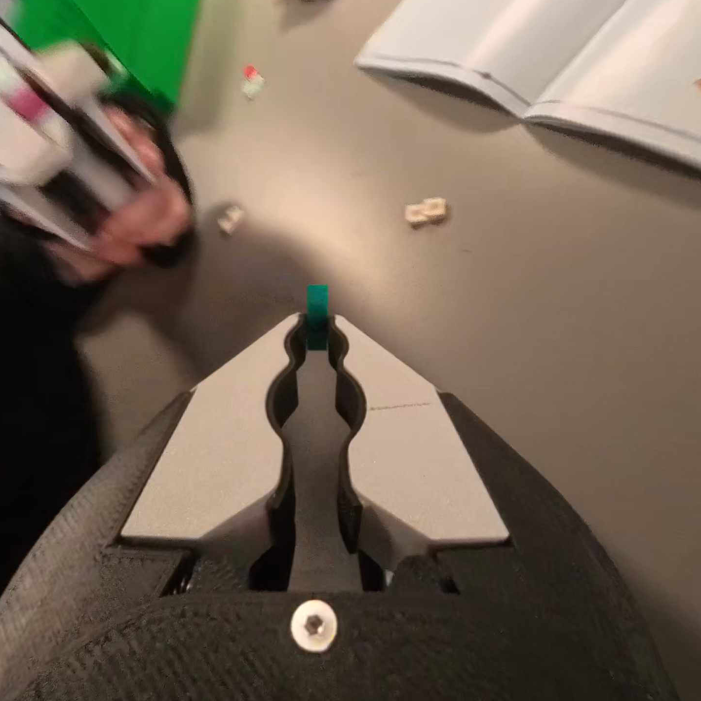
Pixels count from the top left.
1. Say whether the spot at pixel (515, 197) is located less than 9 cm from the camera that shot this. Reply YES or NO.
NO
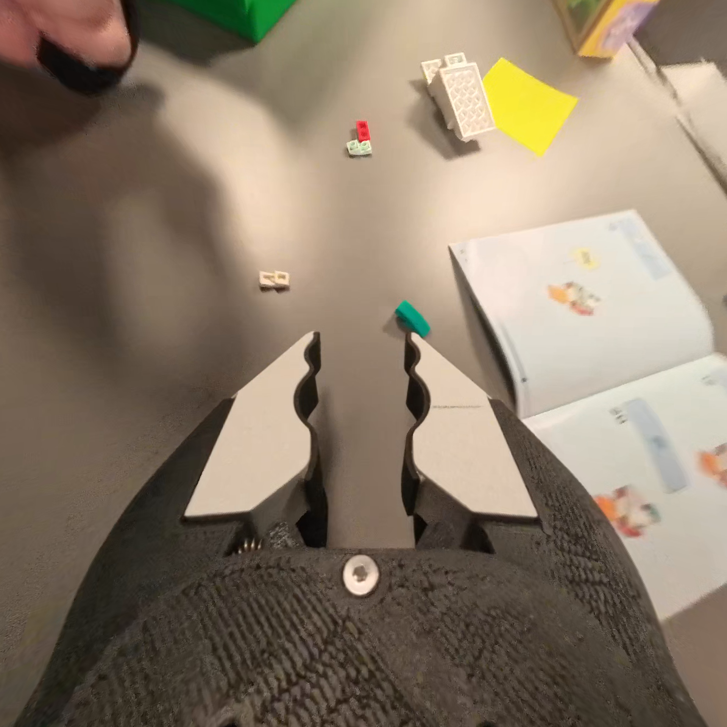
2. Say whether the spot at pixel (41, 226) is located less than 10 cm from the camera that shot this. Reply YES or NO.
NO
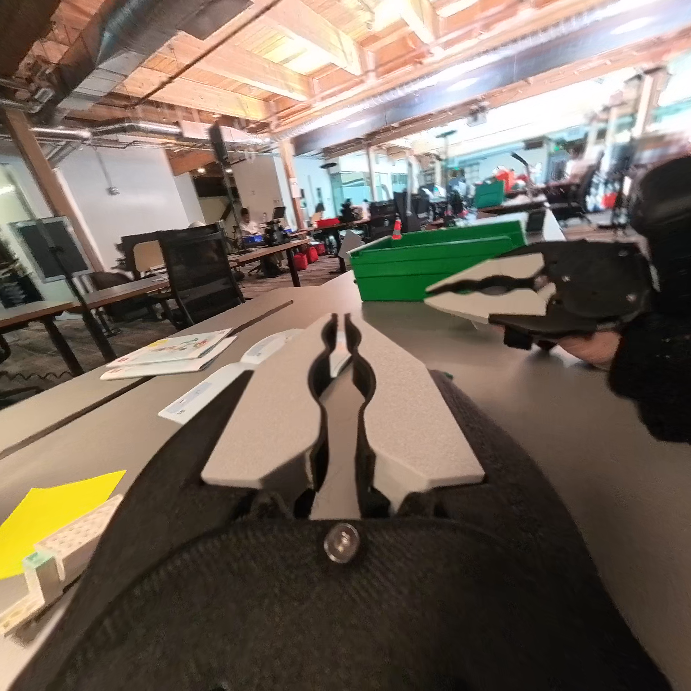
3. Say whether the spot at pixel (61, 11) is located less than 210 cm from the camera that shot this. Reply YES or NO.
NO
